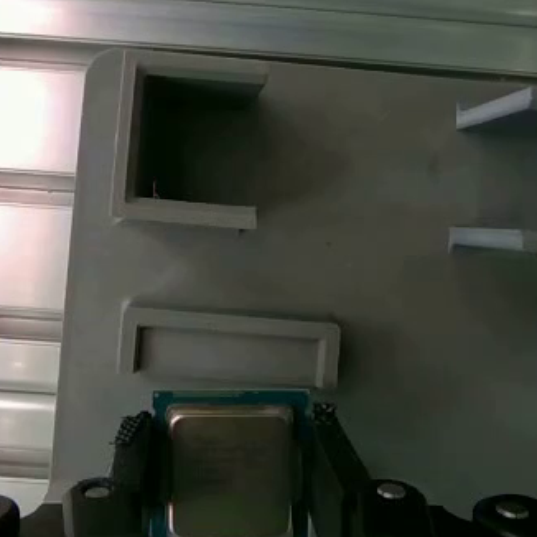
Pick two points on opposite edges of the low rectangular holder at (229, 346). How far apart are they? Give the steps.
Physical span ≈ 5.9 cm
Edge pixels: (120, 338), (339, 357)
Span in the image = √((339 - 120)² + (357 - 338)²) = 220 px
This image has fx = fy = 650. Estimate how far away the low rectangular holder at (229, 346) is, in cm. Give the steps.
Distance = focal length · physical span / span in the image = 650 · 5.9 / 220 = 17.4 cm
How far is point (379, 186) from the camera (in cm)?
18.8
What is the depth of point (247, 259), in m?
0.19
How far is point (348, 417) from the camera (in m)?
0.19
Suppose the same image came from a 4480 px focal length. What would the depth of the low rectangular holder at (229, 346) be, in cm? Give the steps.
Distance = focal length · physical span / span in the image = 4480 · 5.9 / 220 = 120.1 cm
